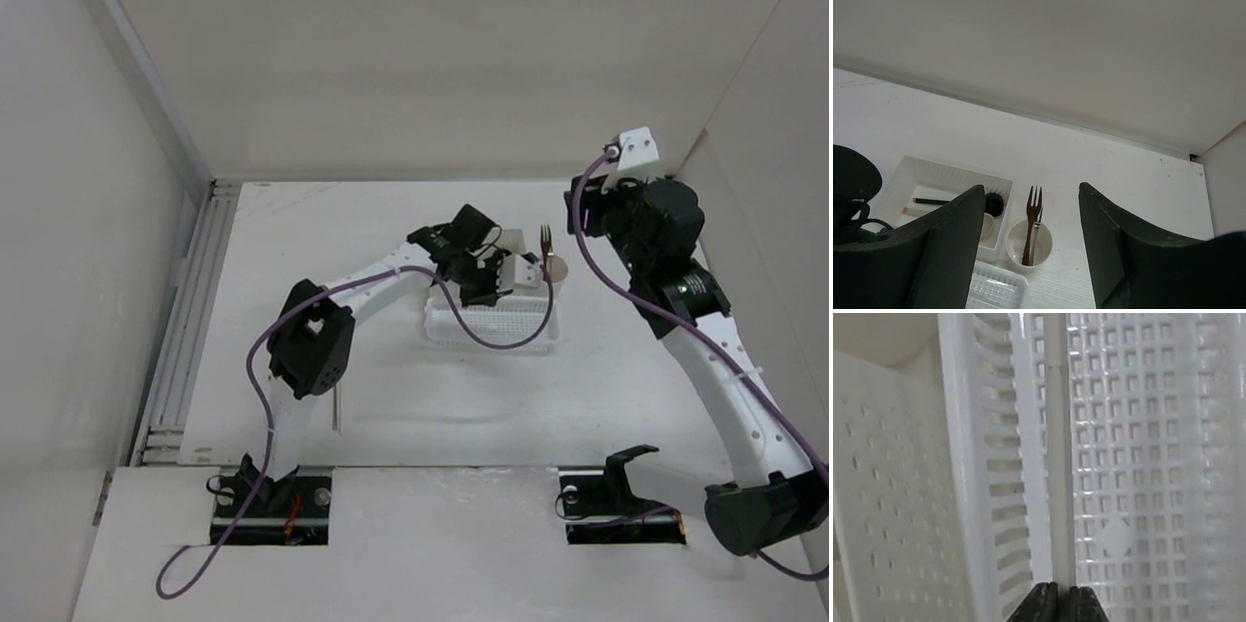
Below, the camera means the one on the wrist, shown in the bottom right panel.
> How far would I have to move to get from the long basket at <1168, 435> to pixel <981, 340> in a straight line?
The vector from the long basket at <1168, 435> to pixel <981, 340> has a length of 8.1 cm.
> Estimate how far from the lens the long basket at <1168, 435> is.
The depth at the long basket at <1168, 435> is 21.5 cm.
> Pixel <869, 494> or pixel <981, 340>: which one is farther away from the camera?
Comparing pixel <869, 494> with pixel <981, 340>, the object at greater depth is pixel <981, 340>.
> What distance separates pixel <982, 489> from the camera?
From the viewpoint of this photo, pixel <982, 489> is 20.2 cm away.
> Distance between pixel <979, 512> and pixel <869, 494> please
The straight-line distance between pixel <979, 512> and pixel <869, 494> is 5.0 cm.
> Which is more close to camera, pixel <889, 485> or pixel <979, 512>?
Of pixel <889, 485> and pixel <979, 512>, the shallower in depth is pixel <889, 485>.
